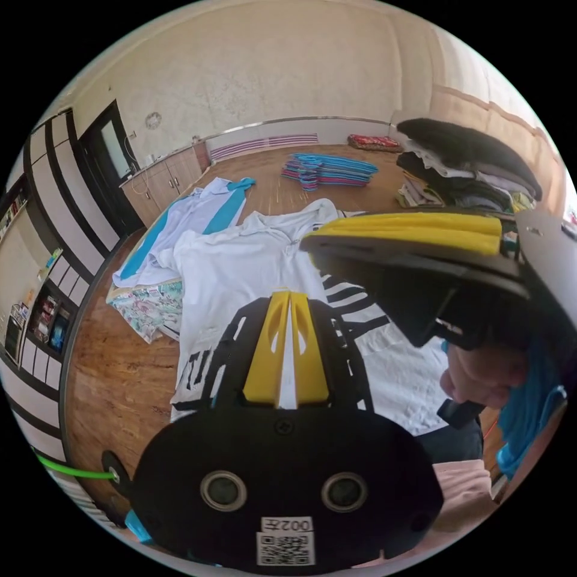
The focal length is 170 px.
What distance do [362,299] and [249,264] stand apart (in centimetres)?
25.1

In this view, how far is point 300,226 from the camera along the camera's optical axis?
0.43 m

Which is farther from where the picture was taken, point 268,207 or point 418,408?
point 268,207

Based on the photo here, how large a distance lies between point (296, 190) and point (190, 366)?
0.69m

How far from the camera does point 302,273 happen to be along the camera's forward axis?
330 mm

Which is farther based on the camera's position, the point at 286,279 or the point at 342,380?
the point at 286,279

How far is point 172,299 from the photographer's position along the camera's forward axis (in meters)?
0.45

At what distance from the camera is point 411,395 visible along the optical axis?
0.425 feet

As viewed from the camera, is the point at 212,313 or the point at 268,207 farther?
the point at 268,207

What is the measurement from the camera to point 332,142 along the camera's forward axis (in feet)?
4.81

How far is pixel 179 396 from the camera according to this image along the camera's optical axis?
0.17 metres

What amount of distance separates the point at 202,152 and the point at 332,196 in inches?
67.82

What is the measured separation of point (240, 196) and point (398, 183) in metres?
0.79

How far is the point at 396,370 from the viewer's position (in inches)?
6.24

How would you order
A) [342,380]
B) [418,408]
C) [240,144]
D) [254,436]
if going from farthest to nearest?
[240,144] > [418,408] > [342,380] > [254,436]

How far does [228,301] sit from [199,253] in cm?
18.4

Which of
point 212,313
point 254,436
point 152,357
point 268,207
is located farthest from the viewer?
point 152,357

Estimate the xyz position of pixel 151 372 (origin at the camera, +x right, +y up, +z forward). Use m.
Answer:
(-0.846, -0.484, 0.744)

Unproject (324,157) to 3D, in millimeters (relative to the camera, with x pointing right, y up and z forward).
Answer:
(132, 533, 539)

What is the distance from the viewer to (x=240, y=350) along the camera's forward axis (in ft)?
0.25

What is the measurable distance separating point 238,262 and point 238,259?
1.3cm

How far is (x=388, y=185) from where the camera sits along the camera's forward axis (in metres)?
0.64

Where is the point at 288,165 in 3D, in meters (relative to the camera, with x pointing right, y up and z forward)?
(-0.014, 0.648, 0.724)
